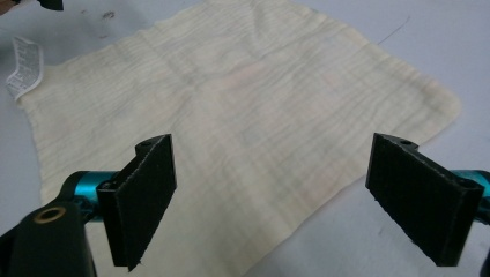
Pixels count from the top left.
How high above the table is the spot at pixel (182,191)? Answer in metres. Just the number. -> 0.000
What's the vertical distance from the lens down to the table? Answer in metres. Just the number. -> 0.152
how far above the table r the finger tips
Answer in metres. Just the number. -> 0.057
